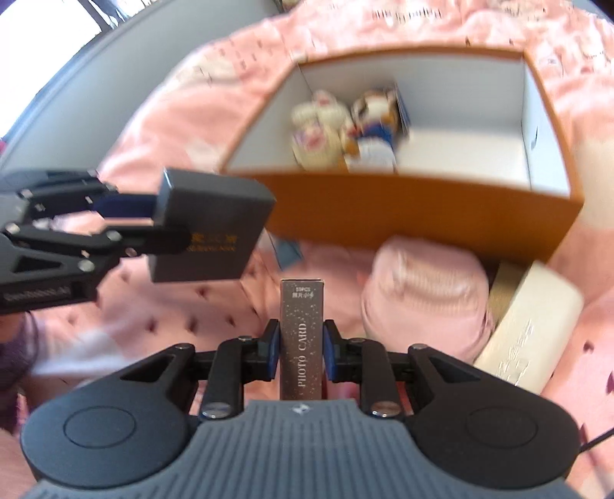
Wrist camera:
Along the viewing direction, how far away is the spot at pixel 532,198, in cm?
The spot at pixel 532,198 sits about 14.7 centimeters away.
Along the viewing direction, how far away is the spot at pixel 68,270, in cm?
The spot at pixel 68,270 sits about 9.3 centimeters away.
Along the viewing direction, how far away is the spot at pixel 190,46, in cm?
The spot at pixel 190,46 sits about 128.3 centimeters away.
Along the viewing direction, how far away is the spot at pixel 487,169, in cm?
The spot at pixel 487,169 sits about 27.0 centimeters away.
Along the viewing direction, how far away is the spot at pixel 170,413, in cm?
The spot at pixel 170,413 sits about 5.1 centimeters away.
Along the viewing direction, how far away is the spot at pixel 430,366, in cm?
The spot at pixel 430,366 sits about 7.3 centimeters away.
